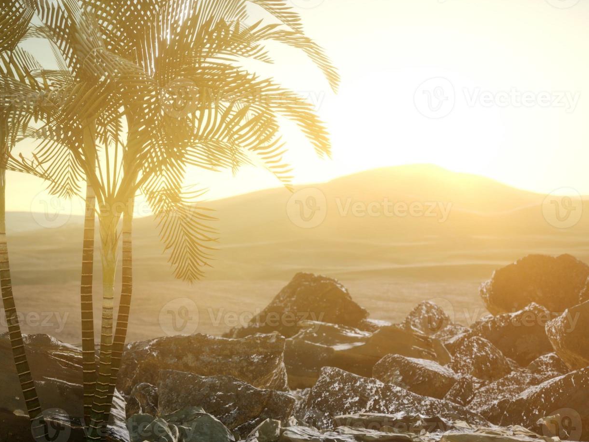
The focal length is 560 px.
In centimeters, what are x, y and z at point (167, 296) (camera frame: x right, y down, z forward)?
(-522, 310, 2270)

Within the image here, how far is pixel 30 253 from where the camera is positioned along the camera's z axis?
43885 mm

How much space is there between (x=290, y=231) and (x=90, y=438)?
5558 cm

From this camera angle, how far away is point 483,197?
259 ft

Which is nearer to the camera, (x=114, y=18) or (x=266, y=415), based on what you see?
(x=114, y=18)

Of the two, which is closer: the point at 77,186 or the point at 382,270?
the point at 77,186

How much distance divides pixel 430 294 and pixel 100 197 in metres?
27.9

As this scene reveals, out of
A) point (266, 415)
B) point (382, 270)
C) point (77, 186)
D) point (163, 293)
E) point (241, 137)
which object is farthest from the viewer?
point (382, 270)

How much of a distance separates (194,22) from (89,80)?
0.93 meters

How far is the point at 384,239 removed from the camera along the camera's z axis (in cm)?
6054

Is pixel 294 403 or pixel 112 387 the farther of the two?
pixel 294 403

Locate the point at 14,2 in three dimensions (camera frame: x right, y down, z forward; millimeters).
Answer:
(-2117, -1651, 4154)

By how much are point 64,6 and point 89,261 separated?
77.9 inches

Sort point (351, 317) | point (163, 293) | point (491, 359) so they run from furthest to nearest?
point (163, 293) → point (351, 317) → point (491, 359)

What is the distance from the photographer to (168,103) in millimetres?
3872

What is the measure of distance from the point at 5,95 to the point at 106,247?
1337 millimetres

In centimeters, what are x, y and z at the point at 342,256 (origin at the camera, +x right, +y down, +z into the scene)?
(438, 330, 5162)

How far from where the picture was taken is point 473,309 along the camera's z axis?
25072 millimetres

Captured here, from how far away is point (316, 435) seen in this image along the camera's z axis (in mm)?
5286

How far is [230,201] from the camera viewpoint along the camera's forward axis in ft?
243

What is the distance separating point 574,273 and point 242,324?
7.25m

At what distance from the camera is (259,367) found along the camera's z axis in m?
7.68

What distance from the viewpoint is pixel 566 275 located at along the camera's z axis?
39.9 feet
